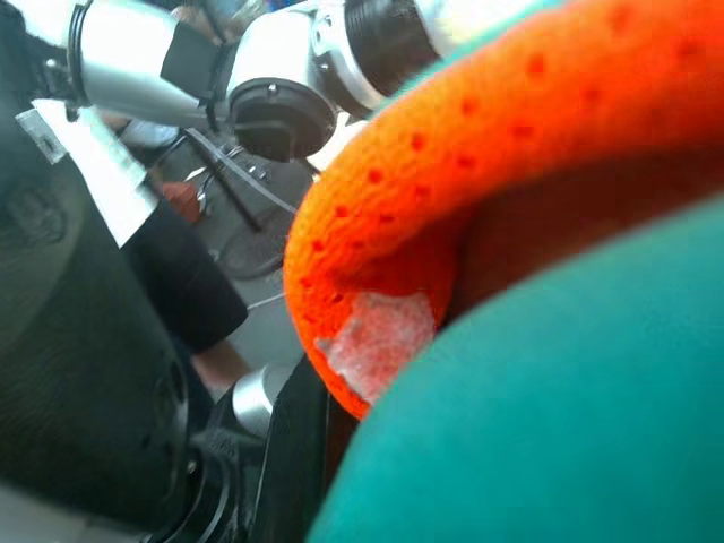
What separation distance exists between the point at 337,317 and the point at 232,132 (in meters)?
0.248

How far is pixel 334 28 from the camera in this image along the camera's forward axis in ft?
0.757

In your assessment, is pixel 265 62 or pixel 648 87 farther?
pixel 265 62

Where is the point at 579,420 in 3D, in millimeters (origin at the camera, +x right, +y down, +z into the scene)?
(24, 16, 48)

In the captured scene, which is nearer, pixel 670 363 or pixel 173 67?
pixel 670 363

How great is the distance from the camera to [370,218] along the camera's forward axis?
56mm

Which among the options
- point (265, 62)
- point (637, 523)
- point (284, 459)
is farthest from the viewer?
point (265, 62)

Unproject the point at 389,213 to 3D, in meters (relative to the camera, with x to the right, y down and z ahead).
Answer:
(0.004, -0.007, 0.056)

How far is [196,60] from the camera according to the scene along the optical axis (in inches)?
10.57

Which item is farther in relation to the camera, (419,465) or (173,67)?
(173,67)

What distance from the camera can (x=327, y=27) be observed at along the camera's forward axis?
9.19 inches

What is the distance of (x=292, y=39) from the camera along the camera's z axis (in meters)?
0.243

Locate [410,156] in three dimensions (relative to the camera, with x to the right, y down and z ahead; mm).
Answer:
(7, -14, 54)

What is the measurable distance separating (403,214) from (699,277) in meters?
0.033

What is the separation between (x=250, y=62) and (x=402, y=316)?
231 millimetres

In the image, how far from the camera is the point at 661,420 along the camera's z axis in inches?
1.81

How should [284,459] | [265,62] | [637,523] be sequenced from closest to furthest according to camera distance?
[637,523], [284,459], [265,62]

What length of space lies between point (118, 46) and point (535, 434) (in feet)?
0.996

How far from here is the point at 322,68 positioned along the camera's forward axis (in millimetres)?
243

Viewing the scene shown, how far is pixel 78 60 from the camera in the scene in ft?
0.852

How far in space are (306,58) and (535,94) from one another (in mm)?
218

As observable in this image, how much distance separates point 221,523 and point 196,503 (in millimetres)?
26

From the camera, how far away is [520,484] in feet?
0.159
